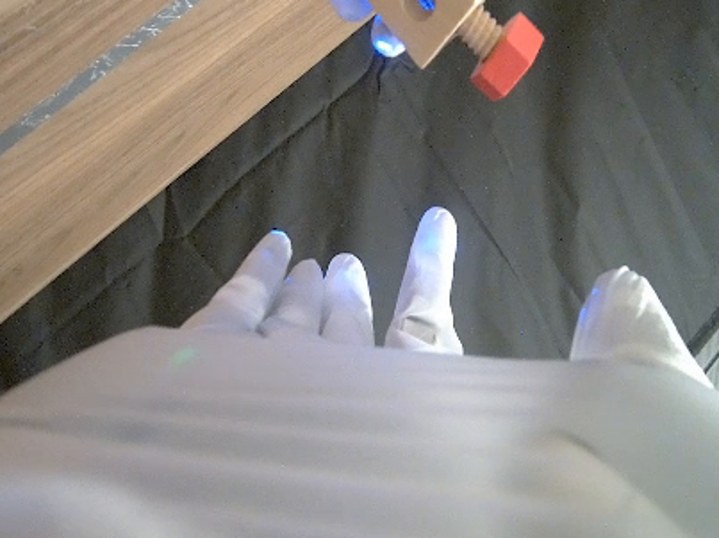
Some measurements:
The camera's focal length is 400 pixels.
Range to the screw located at 502,52? No need to be exact.
approximately 13 centimetres
What's the distance from my viewpoint to point 377,104? No need to be exact.
approximately 64 centimetres
Depth reading at point 532,166? No need to be exact.
approximately 69 centimetres
From this vantage point, how far off is point 445,77? No need to be exact.
approximately 67 centimetres
